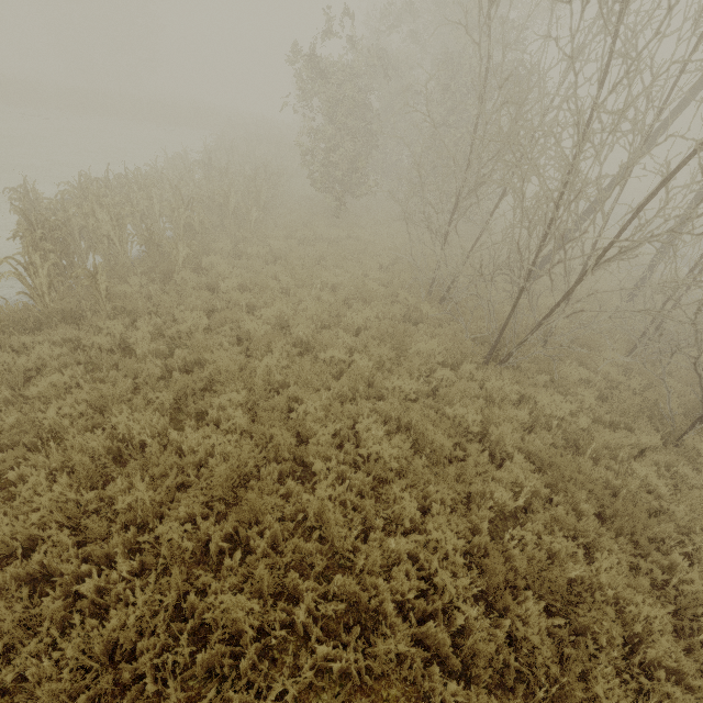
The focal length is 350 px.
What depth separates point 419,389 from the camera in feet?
22.9

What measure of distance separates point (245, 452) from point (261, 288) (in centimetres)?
512

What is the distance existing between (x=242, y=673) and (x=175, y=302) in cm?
676

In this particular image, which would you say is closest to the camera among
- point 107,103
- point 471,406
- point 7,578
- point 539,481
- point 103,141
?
point 7,578

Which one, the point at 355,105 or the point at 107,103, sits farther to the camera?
the point at 107,103

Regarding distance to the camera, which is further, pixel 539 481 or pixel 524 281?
pixel 524 281

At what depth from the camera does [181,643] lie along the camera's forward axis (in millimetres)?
3334

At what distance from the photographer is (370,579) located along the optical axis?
13.3ft

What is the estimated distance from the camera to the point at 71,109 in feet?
92.5

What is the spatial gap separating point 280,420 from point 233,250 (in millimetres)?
7623

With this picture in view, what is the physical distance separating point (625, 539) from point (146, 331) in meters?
8.71

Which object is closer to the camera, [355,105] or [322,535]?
[322,535]

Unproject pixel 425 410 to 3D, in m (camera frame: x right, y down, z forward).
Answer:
(1.29, 1.02, 6.11)

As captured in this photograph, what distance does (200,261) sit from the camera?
1024 cm

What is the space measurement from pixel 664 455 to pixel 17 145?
31.0 m

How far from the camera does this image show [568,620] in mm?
4008

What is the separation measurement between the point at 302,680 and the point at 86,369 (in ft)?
20.0

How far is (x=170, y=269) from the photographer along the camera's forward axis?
900 centimetres

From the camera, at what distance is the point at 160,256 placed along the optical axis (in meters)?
9.84

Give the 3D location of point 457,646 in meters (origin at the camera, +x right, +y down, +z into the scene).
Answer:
(1.19, 3.31, 3.94)

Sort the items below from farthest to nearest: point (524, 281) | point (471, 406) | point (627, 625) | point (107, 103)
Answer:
point (107, 103), point (524, 281), point (471, 406), point (627, 625)

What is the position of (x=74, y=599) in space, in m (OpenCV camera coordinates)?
(-2.99, 2.67, 3.78)

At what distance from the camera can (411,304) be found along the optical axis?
9703 millimetres
